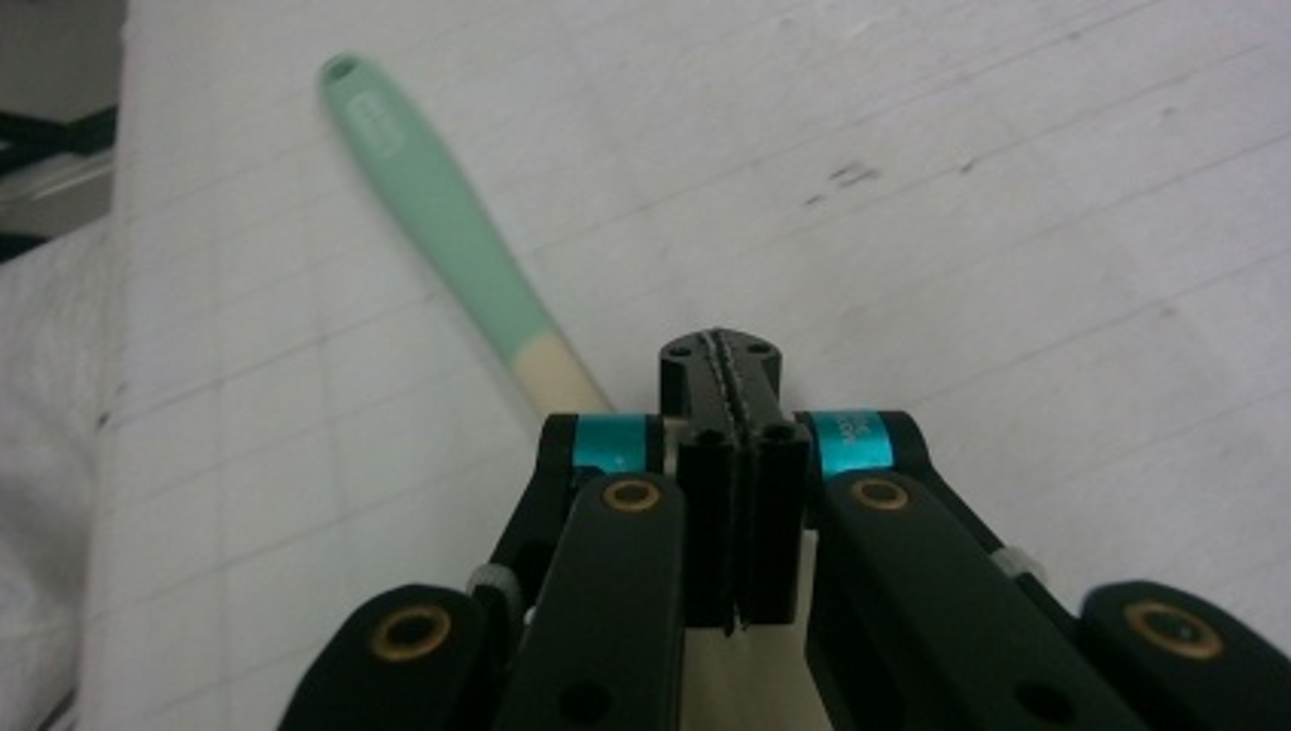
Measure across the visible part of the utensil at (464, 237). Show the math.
Actual span ≈ 1.5 cm
Edges: (428, 261), (490, 222)
Span in pixels = √((490 - 428)² + (261 - 222)²) = 73 px
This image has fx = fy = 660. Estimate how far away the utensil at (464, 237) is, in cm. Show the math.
Depth = focal length · actual span / span in pixels = 660 · 1.5 / 73 = 13.6 cm
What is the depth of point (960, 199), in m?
0.121
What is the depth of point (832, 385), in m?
0.110
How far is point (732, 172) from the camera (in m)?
0.134
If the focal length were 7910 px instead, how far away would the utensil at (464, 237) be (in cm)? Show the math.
Depth = focal length · actual span / span in pixels = 7910 · 1.5 / 73 = 162.5 cm
